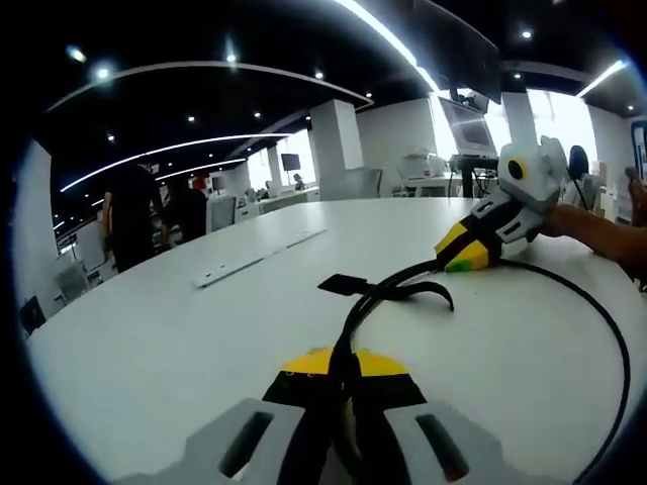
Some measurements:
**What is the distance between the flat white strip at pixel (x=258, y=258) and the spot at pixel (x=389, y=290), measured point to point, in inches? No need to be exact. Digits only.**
10

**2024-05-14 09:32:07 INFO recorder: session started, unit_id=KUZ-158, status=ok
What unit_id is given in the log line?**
KUZ-158

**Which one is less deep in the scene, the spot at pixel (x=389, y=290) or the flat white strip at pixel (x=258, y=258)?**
spot at pixel (x=389, y=290)

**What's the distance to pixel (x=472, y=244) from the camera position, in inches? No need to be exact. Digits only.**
8

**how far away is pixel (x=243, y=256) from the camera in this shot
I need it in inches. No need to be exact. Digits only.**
15

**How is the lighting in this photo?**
It is uneven, with bright windows and ceiling lights against a dark ceiling.

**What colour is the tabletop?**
The tabletop is white.

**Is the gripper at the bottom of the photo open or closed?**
It looks closed, or nearly so, with its jaws together around a black cable or strap.

